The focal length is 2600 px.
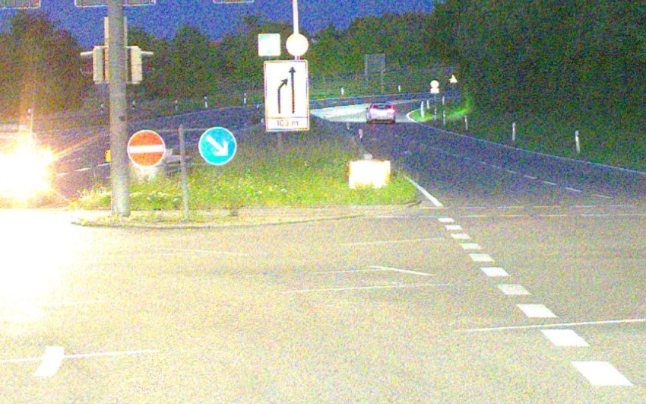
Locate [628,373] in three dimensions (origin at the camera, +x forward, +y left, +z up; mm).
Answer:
(16532, -1939, -1083)

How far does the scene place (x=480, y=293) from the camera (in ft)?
80.8

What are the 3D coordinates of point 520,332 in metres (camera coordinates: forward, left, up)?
(19.93, -1.51, -0.99)

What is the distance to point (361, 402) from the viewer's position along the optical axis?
14.8 m

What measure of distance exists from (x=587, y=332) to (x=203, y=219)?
860 inches

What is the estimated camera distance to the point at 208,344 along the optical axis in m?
19.1

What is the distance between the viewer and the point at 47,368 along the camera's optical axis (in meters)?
17.1

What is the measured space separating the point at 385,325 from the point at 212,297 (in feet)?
13.1

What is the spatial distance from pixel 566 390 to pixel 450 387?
2.49 feet

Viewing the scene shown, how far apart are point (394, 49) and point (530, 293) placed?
50.1 m

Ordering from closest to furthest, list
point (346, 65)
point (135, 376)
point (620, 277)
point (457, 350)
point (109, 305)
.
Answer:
1. point (135, 376)
2. point (457, 350)
3. point (109, 305)
4. point (620, 277)
5. point (346, 65)

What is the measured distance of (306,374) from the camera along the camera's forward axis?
54.3 ft

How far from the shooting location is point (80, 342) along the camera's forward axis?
19.1 m

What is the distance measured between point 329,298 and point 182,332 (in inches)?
180

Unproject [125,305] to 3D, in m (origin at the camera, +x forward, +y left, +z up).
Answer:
(23.48, 1.77, -0.92)

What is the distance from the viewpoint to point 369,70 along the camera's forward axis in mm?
74401

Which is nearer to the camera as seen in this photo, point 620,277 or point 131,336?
point 131,336

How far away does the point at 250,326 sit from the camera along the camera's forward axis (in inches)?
817

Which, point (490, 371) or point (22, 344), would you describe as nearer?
point (490, 371)

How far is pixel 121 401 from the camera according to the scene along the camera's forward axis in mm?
14992

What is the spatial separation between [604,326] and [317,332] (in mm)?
2408

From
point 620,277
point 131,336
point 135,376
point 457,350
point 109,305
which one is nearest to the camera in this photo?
point 135,376

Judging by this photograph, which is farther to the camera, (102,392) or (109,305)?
(109,305)
